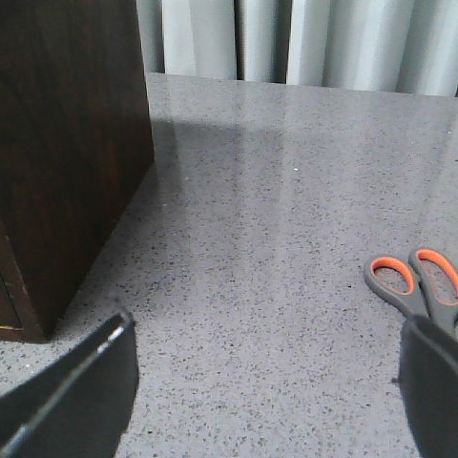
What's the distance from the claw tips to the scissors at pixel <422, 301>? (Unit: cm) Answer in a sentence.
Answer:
Right now, the scissors at pixel <422, 301> is 26.4 cm from the gripper tips.
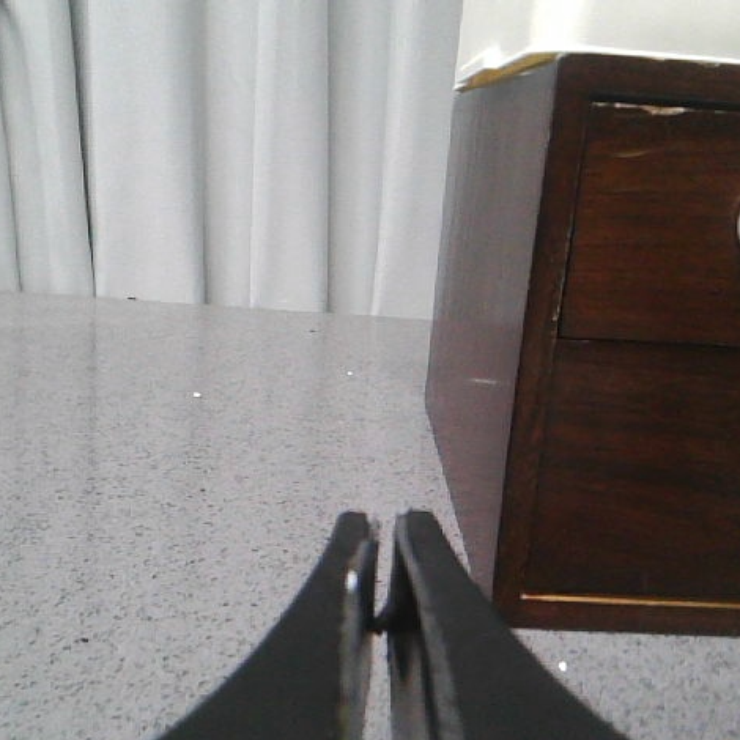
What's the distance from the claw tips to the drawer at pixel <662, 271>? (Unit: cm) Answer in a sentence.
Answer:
Right now, the drawer at pixel <662, 271> is 18.7 cm from the gripper tips.
